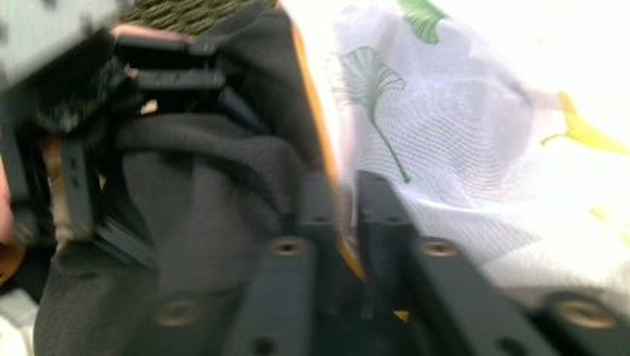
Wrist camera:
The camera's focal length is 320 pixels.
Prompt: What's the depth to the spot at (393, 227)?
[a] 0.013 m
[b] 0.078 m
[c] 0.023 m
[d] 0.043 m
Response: b

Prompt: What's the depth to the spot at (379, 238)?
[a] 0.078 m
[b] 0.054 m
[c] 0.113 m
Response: a

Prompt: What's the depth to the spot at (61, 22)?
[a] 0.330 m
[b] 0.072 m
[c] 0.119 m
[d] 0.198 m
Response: c

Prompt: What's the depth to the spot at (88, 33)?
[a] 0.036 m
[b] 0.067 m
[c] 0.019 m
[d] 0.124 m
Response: d

